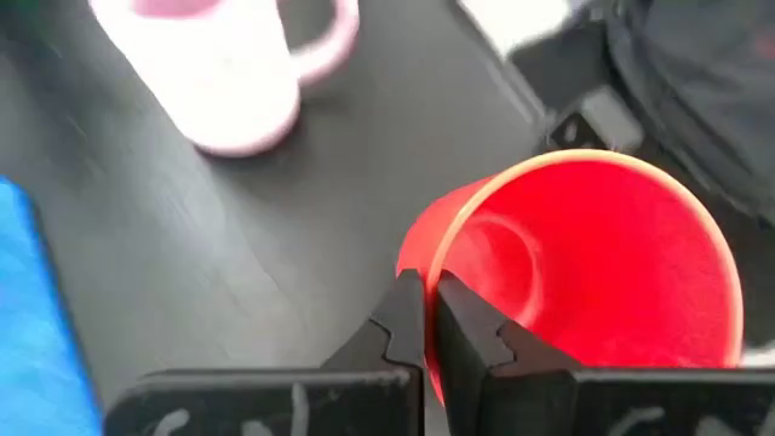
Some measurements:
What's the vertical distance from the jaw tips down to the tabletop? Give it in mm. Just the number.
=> 145
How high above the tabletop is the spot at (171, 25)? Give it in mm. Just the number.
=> 103
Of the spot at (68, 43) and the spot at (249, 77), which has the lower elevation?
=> spot at (68, 43)
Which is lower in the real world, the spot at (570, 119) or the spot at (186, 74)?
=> spot at (570, 119)
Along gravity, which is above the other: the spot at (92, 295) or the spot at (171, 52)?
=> spot at (171, 52)
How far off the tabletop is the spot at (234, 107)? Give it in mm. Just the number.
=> 51
